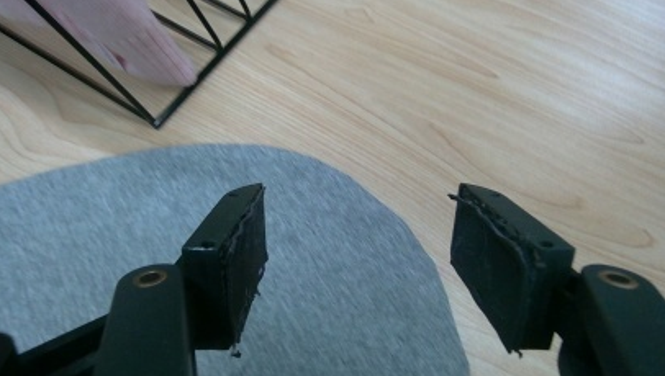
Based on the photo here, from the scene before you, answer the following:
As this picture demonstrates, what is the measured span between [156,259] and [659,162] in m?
0.296

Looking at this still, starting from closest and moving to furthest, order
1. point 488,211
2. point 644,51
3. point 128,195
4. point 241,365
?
point 488,211 → point 241,365 → point 128,195 → point 644,51

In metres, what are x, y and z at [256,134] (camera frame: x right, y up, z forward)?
(-0.045, 0.031, 0.208)

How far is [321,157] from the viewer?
205mm

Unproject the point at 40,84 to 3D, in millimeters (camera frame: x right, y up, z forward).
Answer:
(-176, 63, 211)

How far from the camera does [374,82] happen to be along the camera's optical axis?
0.226 m

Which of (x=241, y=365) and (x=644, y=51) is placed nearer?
(x=241, y=365)

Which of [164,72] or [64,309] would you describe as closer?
[64,309]

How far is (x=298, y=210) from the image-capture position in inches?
7.41

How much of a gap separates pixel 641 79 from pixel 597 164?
0.080m

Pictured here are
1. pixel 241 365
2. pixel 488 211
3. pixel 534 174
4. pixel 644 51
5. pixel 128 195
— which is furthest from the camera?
pixel 644 51

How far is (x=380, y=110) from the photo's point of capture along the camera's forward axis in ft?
0.718

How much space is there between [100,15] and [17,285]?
0.440ft

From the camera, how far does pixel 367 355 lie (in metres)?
0.165

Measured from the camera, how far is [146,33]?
17.8 cm

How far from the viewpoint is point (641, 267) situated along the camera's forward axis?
19.5 cm

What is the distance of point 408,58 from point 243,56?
10.8 centimetres

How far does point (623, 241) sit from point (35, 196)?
318mm

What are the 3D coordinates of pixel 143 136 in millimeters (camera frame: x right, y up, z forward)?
(-109, 30, 203)

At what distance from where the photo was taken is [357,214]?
0.618ft

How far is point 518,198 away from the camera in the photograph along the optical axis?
0.670ft

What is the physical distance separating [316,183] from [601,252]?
16.2 centimetres

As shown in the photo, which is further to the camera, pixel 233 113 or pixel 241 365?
pixel 233 113
